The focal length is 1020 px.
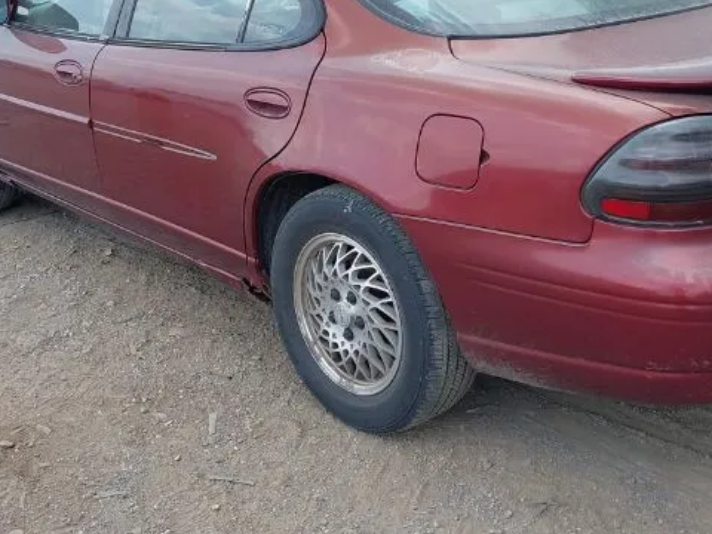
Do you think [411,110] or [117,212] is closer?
[411,110]

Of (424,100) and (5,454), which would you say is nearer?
(424,100)

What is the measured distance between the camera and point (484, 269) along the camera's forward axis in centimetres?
262

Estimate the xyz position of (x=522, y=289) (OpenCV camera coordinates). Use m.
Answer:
(0.42, 0.06, 2.56)

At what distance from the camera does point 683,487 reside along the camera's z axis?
2.89 meters

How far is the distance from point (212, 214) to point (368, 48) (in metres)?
0.88

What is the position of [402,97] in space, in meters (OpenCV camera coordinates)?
(0.13, -0.46, 2.76)

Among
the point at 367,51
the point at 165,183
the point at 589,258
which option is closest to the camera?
the point at 589,258

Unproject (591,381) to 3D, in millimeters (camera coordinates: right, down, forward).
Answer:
(594, 289, 2569)

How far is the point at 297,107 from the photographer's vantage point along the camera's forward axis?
3.08 m

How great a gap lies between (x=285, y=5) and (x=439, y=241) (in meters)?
1.05

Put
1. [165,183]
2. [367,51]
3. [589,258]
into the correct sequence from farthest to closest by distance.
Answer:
[165,183] > [367,51] > [589,258]

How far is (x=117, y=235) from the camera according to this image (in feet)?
13.6

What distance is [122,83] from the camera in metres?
3.71

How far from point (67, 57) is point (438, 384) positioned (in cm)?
211

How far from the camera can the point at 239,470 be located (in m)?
3.12

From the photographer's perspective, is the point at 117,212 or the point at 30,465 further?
the point at 117,212

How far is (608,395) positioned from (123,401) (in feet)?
5.63

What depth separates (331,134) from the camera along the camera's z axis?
9.69 feet

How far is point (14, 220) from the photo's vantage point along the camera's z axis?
526cm

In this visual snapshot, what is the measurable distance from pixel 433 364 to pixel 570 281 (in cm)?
57

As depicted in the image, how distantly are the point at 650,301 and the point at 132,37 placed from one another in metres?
2.27

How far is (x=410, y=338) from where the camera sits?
114 inches
